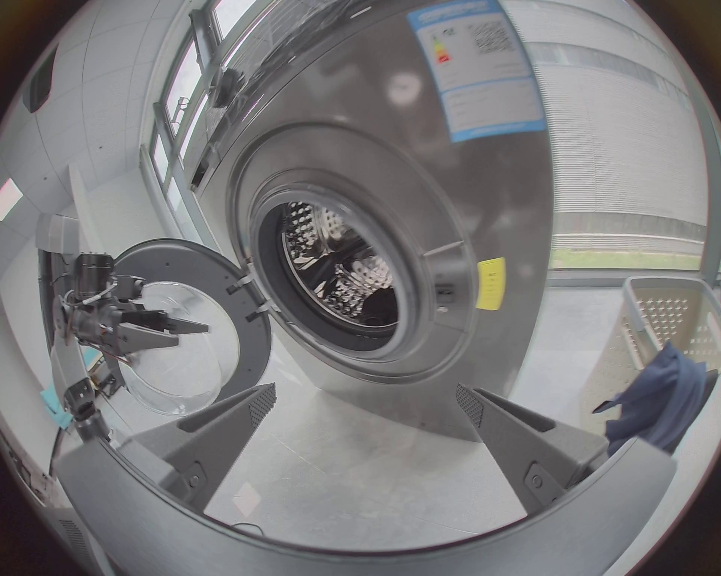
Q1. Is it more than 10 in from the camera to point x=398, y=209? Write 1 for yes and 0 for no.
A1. 0

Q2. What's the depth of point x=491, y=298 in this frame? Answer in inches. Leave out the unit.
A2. 6.4

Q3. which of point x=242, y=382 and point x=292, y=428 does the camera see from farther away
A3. point x=292, y=428

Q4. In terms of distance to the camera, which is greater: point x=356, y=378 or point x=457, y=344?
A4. point x=356, y=378

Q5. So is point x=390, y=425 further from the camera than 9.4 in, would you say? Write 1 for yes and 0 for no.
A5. 1

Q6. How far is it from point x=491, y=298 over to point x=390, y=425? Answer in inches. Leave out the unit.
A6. 20.5

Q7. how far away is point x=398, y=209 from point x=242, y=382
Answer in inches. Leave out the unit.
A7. 20.8

